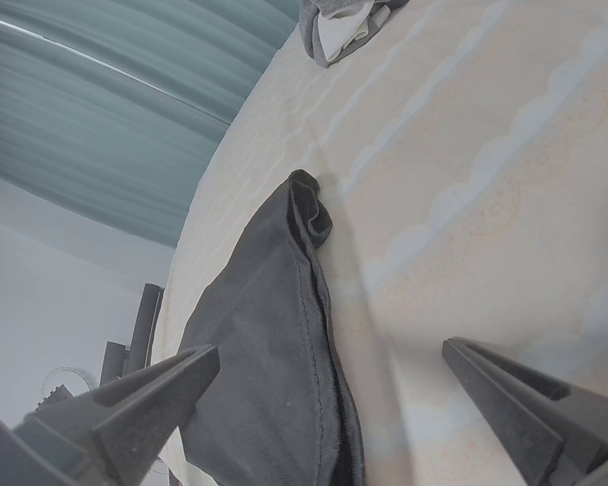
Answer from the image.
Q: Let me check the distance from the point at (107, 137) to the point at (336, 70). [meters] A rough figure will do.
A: Roughly 2.02 m.
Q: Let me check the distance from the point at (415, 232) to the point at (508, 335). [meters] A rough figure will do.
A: Roughly 0.06 m.
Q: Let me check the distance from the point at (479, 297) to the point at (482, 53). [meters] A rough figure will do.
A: Roughly 0.14 m.
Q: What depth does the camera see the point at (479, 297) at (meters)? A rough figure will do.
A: Roughly 0.08 m.
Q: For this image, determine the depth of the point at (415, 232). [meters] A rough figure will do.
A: Roughly 0.11 m.
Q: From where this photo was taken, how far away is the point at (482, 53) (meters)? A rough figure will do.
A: Roughly 0.10 m.
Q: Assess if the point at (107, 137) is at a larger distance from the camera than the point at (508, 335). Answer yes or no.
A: Yes.
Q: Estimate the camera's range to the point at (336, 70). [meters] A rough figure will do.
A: Roughly 0.26 m.
